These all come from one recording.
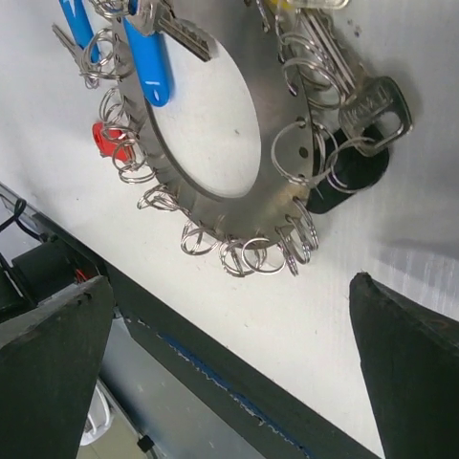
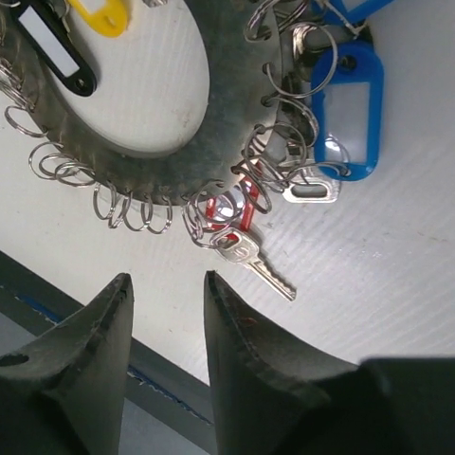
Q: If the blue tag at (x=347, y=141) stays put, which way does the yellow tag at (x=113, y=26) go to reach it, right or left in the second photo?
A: Right
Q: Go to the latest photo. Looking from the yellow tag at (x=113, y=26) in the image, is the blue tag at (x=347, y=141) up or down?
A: Down
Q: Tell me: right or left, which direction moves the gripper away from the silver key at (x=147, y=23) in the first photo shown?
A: Right
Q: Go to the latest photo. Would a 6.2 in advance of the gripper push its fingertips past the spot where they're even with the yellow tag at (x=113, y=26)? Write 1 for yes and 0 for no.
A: 1
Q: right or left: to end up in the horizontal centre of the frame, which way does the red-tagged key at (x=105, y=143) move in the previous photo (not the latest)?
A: Right
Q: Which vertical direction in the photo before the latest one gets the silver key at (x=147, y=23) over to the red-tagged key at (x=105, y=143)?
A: Down
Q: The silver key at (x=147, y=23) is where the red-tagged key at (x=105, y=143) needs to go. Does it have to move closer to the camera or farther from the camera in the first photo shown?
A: Closer
